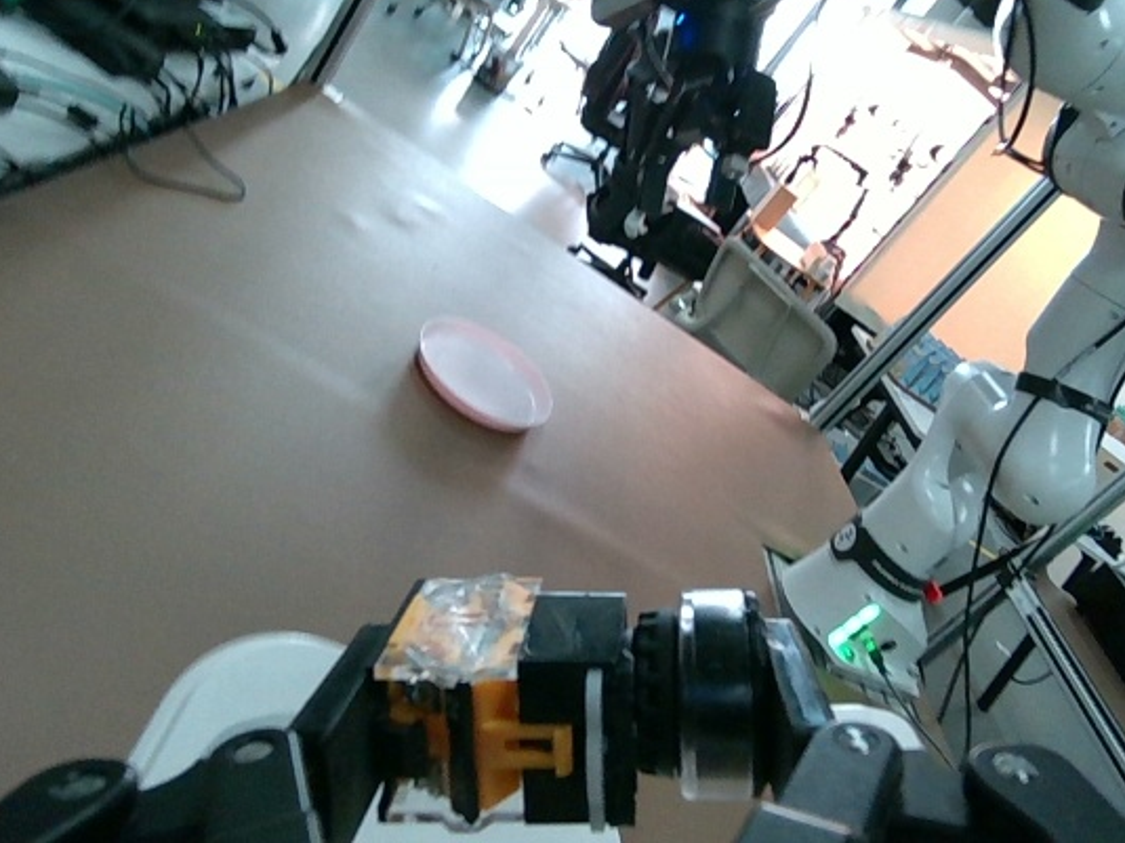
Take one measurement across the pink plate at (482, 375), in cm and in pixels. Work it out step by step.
Physical size ≈ 18.1 cm
Edges: (421, 334), (545, 417)
Size in pixels = √((545 − 421)² + (417 − 334)²) = 149 px
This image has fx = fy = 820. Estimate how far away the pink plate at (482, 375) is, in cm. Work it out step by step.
Distance = focal length × physical size ÷ size in pixels = 820 × 18.1 ÷ 149 = 99.6 cm
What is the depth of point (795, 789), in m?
0.099
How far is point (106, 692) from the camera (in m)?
0.470
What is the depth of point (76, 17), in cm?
103.1
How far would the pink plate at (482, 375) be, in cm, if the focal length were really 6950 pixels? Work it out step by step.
Distance = focal length × physical size ÷ size in pixels = 6950 × 18.1 ÷ 149 = 844.3 cm
